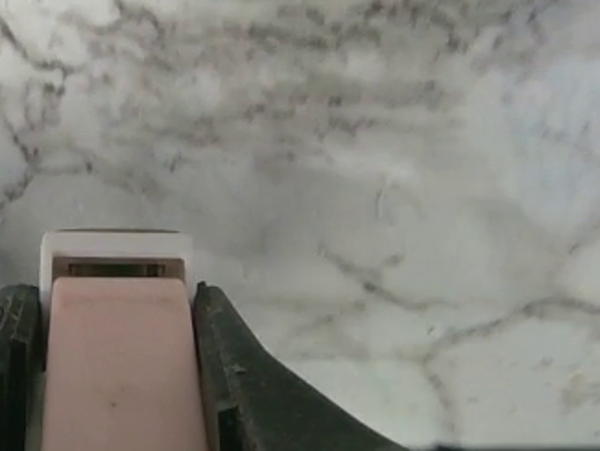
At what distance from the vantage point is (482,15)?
0.592 feet

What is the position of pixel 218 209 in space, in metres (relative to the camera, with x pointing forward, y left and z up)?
(0.218, 0.023, 0.004)

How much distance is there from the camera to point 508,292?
0.20m

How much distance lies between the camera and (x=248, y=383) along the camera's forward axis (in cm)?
9.5

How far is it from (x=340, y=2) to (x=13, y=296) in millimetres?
103

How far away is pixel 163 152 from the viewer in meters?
0.22

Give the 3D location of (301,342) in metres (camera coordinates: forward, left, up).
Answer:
(0.226, 0.001, -0.032)

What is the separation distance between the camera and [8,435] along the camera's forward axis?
0.09m

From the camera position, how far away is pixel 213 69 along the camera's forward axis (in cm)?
20.3

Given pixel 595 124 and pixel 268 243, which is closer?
pixel 595 124

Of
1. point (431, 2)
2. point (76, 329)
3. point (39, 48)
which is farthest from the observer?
point (39, 48)

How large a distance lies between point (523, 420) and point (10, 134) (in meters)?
0.16

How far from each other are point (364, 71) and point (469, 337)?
0.07 m

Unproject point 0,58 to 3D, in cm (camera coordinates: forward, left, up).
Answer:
(22.0, 8.7, 4.9)

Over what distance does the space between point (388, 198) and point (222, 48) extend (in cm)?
5.5

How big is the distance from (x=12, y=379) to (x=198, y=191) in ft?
0.42

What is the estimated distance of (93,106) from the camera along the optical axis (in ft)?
0.71

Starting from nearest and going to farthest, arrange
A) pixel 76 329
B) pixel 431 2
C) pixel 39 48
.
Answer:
1. pixel 76 329
2. pixel 431 2
3. pixel 39 48

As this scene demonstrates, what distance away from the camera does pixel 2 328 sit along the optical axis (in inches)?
4.40

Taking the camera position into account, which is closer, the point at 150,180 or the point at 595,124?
the point at 595,124

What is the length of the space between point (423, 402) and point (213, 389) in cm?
13.3

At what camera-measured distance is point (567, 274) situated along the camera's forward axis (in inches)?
7.78

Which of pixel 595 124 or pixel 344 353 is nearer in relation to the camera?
pixel 595 124
